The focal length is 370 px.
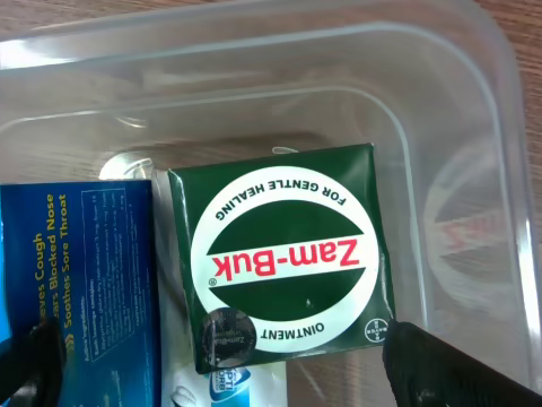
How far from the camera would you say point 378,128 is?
16.4 cm

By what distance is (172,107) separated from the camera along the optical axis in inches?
6.33

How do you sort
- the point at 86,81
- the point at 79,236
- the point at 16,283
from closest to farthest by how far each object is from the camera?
the point at 16,283 < the point at 79,236 < the point at 86,81

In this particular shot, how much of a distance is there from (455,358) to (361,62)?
0.413ft

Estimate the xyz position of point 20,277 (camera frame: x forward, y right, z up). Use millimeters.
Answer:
(76, -56, -17)

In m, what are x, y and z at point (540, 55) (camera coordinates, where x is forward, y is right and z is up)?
(0.163, 0.111, 0.061)

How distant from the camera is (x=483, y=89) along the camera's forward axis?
0.536 feet

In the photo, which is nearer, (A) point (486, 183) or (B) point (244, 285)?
(B) point (244, 285)

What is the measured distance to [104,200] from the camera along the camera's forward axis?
0.11 metres

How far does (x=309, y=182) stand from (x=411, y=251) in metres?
0.08

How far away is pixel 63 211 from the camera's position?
90 mm

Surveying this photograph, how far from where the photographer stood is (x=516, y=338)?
0.563ft

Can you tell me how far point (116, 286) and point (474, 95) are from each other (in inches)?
6.34

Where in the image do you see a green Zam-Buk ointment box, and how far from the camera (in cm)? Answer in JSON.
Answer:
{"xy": [281, 260], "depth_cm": 10.7}

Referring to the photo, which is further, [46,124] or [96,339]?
[46,124]

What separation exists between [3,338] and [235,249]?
0.06 metres

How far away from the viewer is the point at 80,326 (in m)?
0.09

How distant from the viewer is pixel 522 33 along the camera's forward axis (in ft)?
0.53
